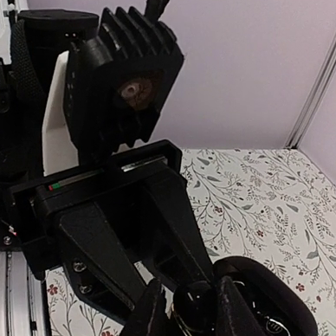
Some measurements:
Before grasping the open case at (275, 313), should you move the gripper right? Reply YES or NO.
YES

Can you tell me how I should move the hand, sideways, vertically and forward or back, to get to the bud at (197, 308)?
Right by 0.3 centimeters, down by 0.8 centimeters, back by 0.4 centimeters

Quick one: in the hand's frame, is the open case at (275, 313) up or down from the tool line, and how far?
Down by 0.8 centimeters

